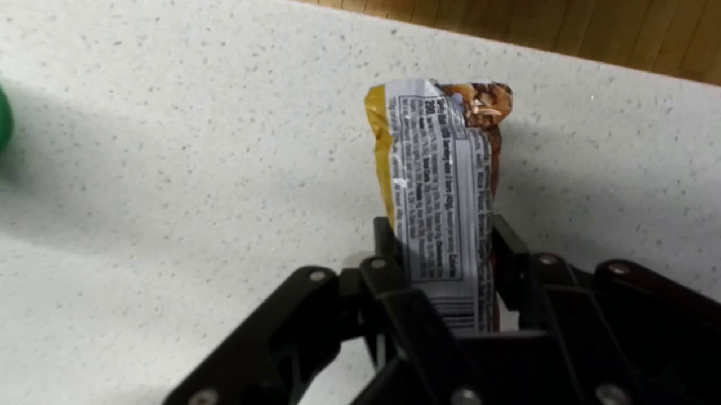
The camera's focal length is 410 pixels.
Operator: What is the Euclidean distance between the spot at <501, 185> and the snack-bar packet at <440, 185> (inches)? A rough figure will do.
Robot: 4
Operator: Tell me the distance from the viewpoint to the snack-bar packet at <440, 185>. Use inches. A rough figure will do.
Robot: 5
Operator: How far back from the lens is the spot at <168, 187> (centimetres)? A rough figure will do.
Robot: 25
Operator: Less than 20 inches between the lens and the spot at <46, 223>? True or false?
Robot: True
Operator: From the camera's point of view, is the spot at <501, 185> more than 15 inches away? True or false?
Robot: False
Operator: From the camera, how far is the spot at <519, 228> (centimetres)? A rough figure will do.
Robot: 23
